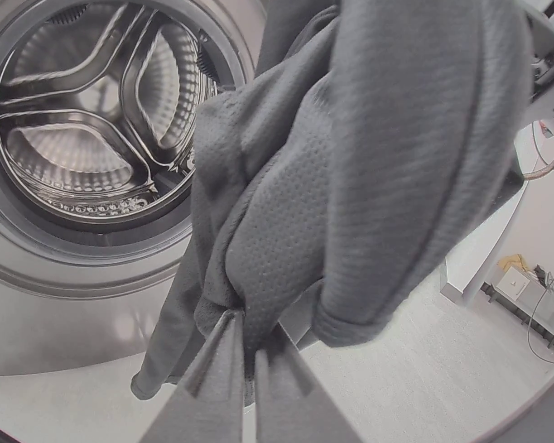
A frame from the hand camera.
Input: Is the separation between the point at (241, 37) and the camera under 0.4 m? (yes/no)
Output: yes
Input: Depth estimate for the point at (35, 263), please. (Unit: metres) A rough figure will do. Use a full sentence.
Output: Along the camera's viewing axis, the point at (35, 263) is 0.19 m out.
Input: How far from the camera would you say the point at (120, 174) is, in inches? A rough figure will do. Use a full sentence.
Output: The distance between the lens and the point at (120, 174) is 19 in.
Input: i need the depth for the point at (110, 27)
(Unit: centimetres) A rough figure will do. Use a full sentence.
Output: From the viewpoint of this photo, the point at (110, 27) is 28 cm away.
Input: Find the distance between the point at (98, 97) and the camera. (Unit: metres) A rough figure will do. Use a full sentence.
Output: Along the camera's viewing axis, the point at (98, 97) is 0.34 m out.
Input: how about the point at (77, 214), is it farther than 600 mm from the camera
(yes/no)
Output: no
